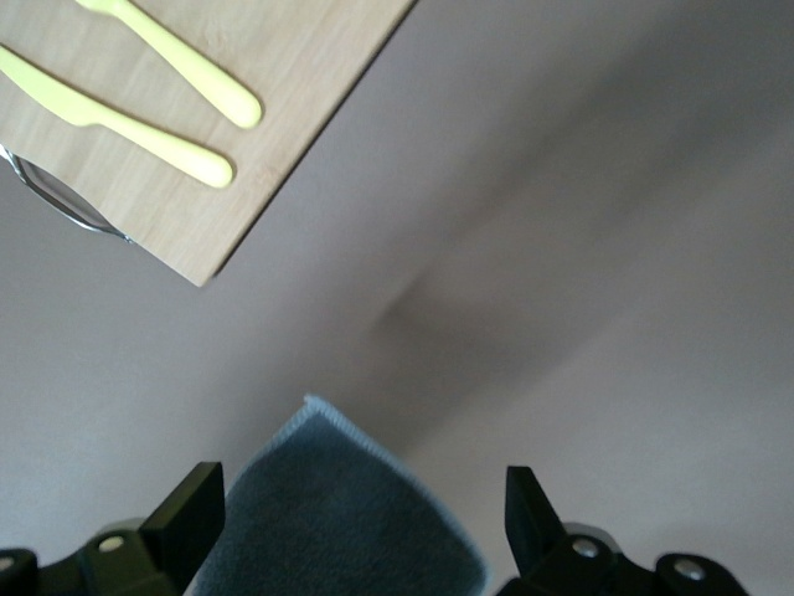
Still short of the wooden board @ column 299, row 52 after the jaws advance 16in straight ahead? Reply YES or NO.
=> NO
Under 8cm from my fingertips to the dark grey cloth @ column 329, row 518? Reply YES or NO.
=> YES
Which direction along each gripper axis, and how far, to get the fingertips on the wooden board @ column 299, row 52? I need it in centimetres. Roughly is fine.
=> left 5cm / up 20cm / forward 16cm
